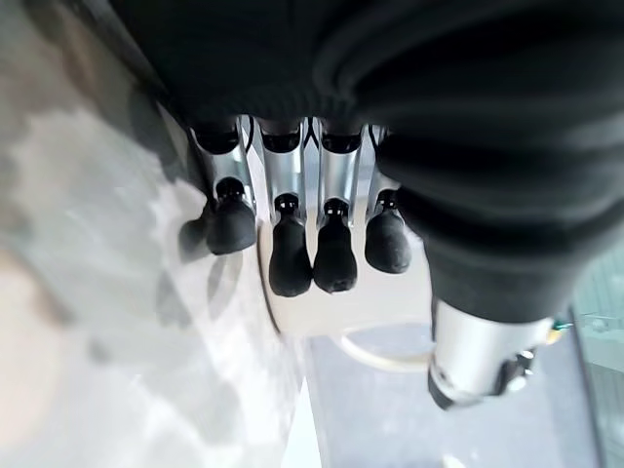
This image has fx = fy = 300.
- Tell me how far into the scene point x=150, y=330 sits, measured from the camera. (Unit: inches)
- 2.9 inches.
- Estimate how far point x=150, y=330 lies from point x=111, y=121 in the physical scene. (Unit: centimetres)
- 4.8 centimetres.
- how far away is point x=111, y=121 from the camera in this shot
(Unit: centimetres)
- 6.7 centimetres.
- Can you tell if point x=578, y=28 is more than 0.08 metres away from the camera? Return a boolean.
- False
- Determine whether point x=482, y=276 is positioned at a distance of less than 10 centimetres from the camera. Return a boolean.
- True
